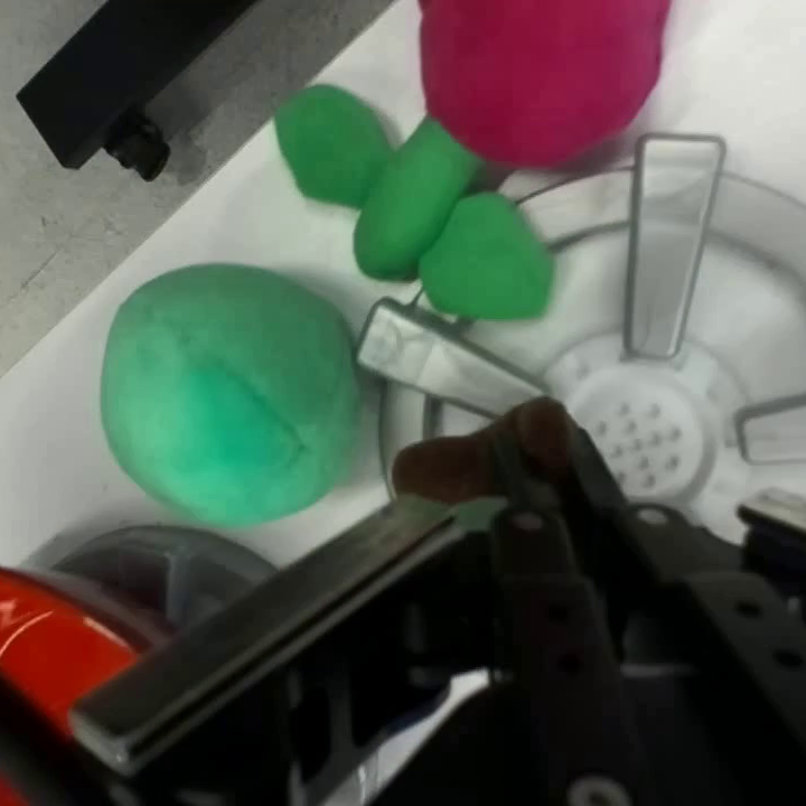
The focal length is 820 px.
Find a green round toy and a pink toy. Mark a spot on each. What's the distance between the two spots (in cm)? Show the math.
Green round toy: at (228, 367), depth: about 17.9 cm
Pink toy: at (536, 65), depth: about 16.7 cm
Difference across the image: about 8.9 cm
Depth difference = 17.9 - 16.7 = 1.2 cm
Total distance = sqrt(difference across the image^2 + depth difference^2) = sqrt(8.9^2 + 1.2^2) = 9.0 cm
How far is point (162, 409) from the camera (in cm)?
18.2
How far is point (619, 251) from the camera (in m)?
0.20
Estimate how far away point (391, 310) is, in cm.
20.0
